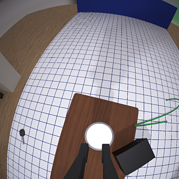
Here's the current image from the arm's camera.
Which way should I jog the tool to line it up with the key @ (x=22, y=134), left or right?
I'd say left.

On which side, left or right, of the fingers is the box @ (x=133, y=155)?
Right for the box @ (x=133, y=155).

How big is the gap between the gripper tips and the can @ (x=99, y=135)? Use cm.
I estimate 4.0 centimeters.

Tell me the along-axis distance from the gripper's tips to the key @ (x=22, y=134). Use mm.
I'd say 113 millimeters.

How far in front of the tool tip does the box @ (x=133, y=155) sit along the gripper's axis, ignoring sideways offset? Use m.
0.059 meters more.

